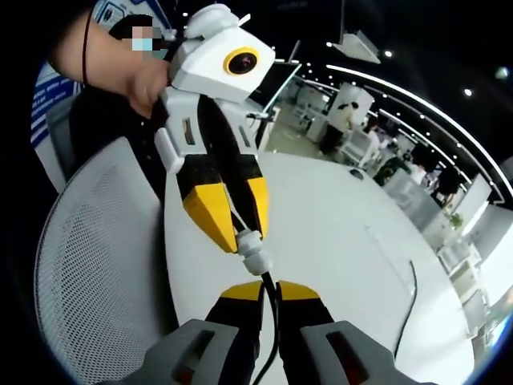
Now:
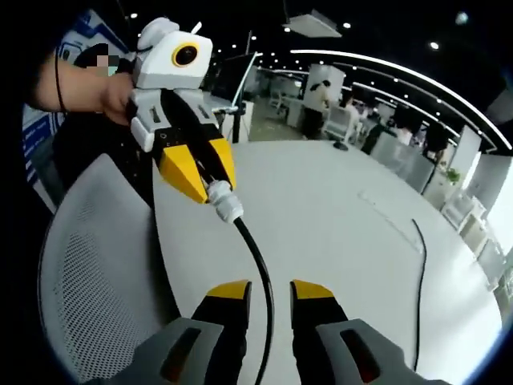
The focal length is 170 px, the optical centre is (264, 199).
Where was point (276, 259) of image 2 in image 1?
hidden
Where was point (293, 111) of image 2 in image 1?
[316, 124]
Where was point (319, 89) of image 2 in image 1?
[346, 109]
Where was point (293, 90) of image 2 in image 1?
[320, 103]
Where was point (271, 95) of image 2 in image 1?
[297, 103]
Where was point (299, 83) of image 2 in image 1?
[327, 98]
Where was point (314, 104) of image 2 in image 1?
[337, 123]
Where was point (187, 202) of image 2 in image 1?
hidden
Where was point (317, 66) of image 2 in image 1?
[349, 86]
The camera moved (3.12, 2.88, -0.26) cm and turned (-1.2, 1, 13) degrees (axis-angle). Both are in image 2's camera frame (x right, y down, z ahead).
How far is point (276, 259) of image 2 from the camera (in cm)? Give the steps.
In image 1: hidden, so can't triangulate
Depth by eye ≈ 28.2 cm
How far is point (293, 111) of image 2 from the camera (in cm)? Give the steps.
In image 1: (316, 124)
Lens distortion: too large to triangulate
Depth by eye ≈ 377.0 cm
